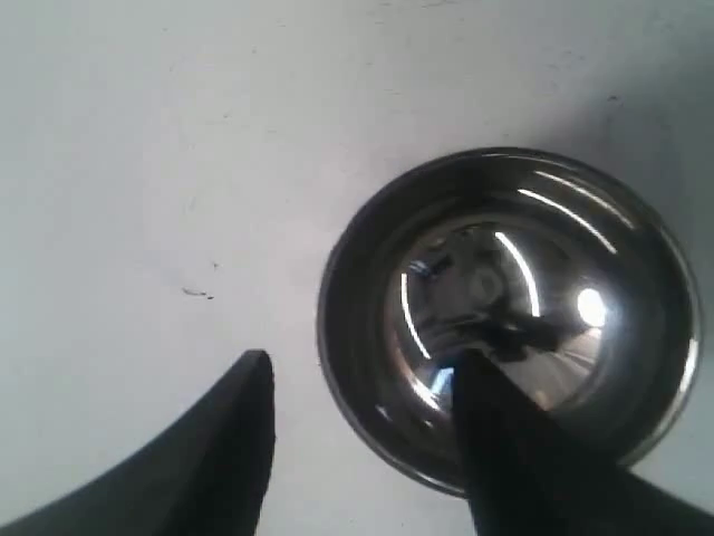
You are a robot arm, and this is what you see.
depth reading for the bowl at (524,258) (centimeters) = 19
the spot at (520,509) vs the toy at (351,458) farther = not in the image
